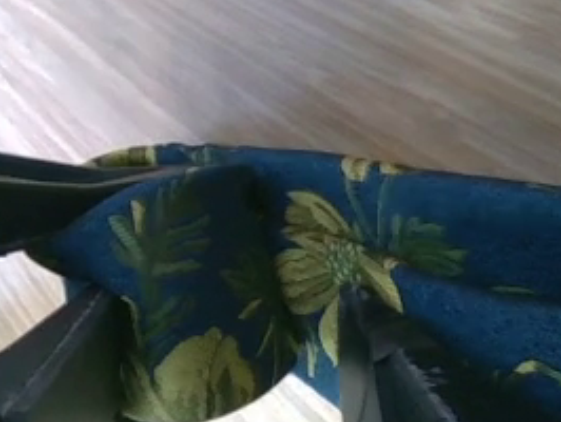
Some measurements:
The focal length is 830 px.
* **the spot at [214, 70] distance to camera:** 7 inches
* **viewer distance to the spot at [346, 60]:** 6 inches
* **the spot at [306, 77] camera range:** 6 inches
